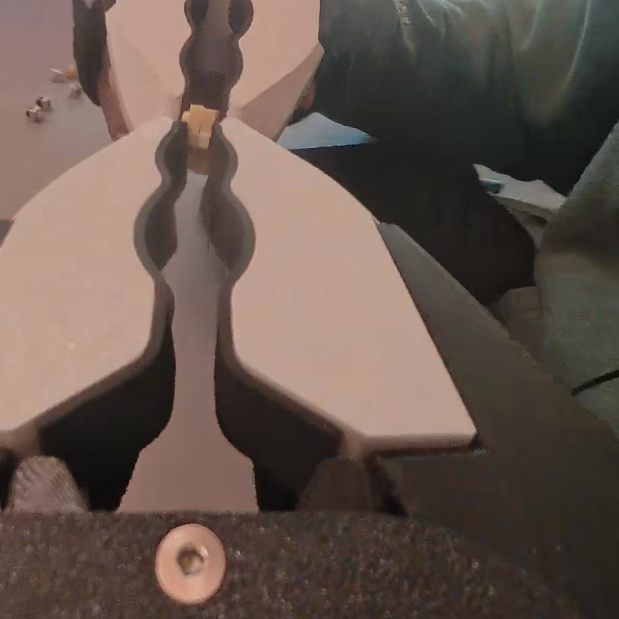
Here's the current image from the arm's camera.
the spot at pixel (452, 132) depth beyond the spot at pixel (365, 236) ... 285 mm.
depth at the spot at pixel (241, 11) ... 164 mm.
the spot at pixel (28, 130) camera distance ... 318 mm.
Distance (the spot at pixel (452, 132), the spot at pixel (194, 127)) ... 285 mm.
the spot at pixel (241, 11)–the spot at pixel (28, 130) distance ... 218 mm.
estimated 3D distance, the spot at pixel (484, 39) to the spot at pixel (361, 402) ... 354 mm.
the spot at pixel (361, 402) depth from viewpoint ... 74 mm.
